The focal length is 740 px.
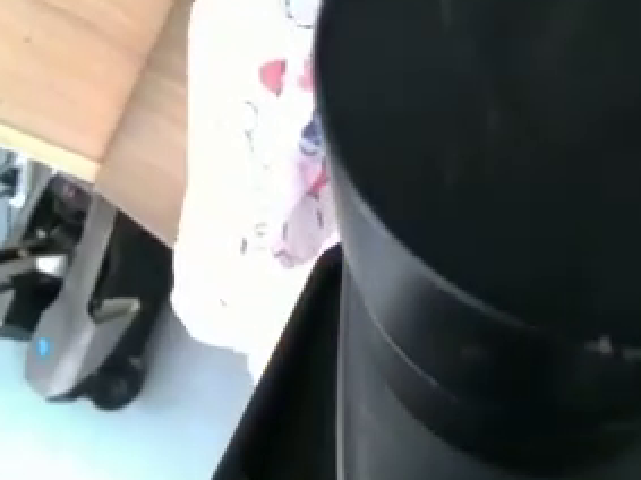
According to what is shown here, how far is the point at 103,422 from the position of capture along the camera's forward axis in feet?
5.769

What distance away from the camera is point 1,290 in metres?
1.704

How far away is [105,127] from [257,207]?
1.164 ft

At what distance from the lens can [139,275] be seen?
1.757 m

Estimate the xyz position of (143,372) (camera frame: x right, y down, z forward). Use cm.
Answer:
(-38.8, 29.8, 170.8)

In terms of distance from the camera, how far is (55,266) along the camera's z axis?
175.0 centimetres

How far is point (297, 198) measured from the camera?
572 mm

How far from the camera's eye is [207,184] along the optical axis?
560 mm

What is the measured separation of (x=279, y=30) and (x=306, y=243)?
0.166 m

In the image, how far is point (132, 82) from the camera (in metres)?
0.832

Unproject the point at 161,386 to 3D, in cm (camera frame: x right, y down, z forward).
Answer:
(-33.7, 31.8, 164.7)

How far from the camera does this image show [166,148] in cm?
74.1

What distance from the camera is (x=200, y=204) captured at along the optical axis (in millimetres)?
548

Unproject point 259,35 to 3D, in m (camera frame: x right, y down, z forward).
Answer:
(-0.043, -0.153, 0.578)
